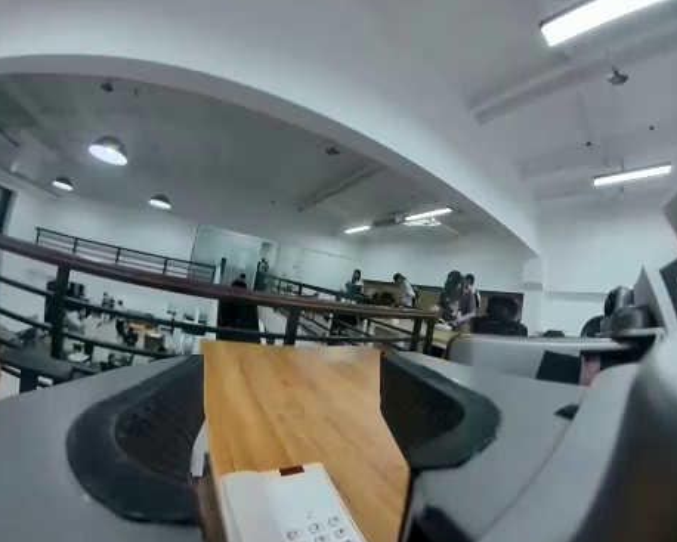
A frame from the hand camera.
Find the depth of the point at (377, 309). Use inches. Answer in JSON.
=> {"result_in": 61.1}
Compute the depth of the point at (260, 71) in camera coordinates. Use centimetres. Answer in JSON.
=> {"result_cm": 99.9}
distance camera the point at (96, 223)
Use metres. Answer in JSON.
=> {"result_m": 3.661}
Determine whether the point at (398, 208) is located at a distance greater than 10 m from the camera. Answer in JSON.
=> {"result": false}
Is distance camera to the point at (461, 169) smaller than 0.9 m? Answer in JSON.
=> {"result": false}
